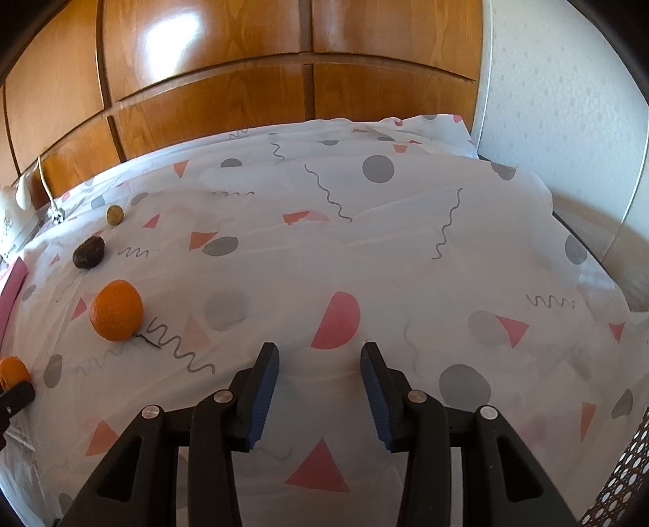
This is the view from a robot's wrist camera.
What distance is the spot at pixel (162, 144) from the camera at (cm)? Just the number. 35
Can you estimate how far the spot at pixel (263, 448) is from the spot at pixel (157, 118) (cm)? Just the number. 52
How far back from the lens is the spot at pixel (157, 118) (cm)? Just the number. 31
